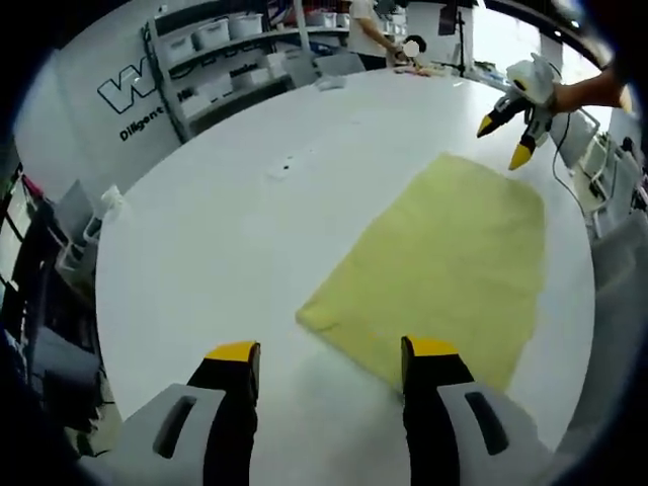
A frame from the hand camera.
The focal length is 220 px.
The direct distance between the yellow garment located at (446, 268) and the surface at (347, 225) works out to 12.5 cm.
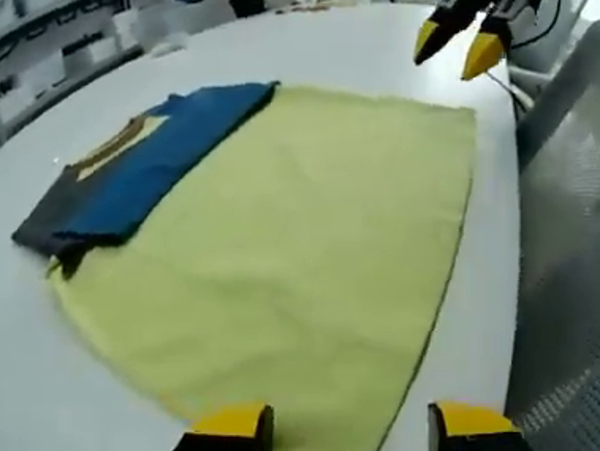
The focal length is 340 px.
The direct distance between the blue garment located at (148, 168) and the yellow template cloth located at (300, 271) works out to 20.1 cm.
